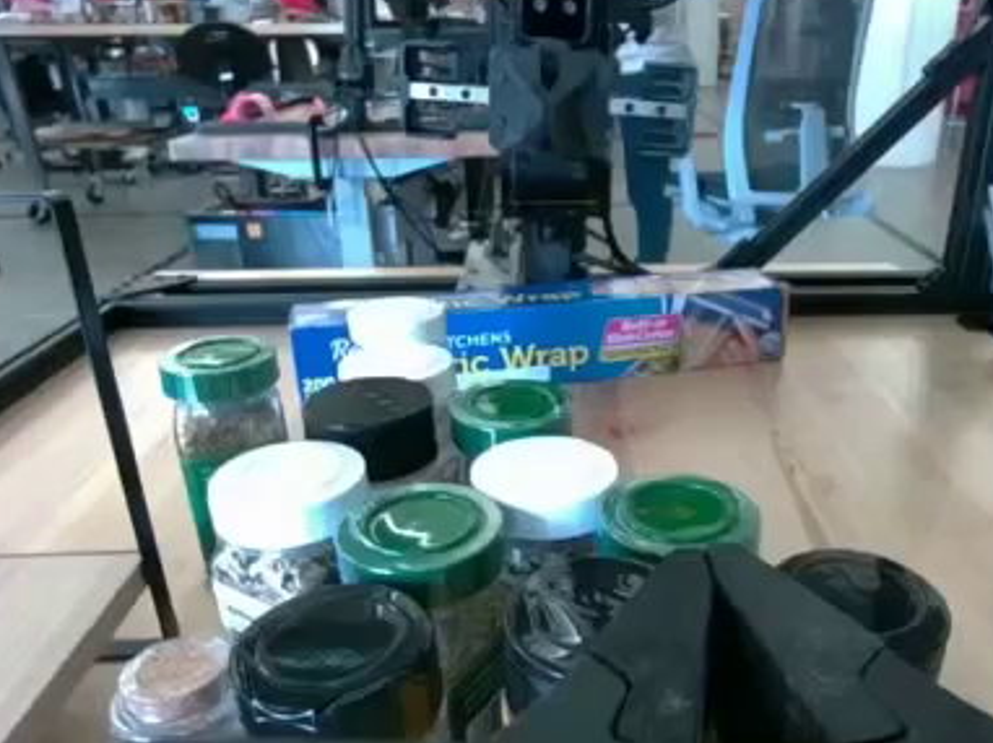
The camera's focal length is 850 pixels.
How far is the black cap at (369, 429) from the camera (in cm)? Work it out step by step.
Actual size ~ 3.9 cm
Edges: (311, 438), (432, 421)
Apparent size = sqrt((432 - 311)**2 + (438 - 421)**2) = 122 px
Depth = focal length * actual size / apparent size = 850 * 3.9 / 122 = 27.2 cm
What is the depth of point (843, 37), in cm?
231.0
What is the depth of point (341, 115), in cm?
211.2
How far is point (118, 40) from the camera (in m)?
4.22
